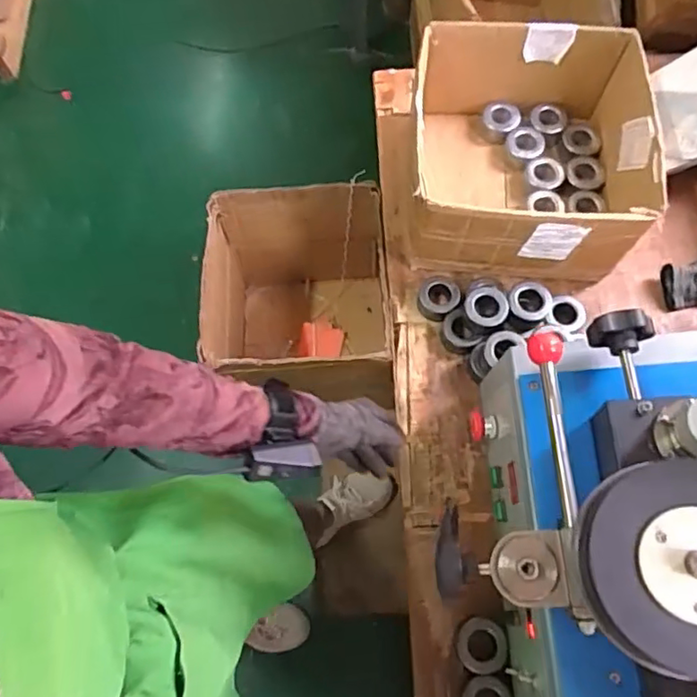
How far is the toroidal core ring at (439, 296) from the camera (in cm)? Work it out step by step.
Endpoints: (417, 298), (461, 298)
Real size ≈ 6.8 cm
Size in the image = 461 - 417 = 44 px
Focal length ≈ 580 px
Depth = focal length * real size / size in the image = 580 * 6.8 / 44 = 89.6 cm
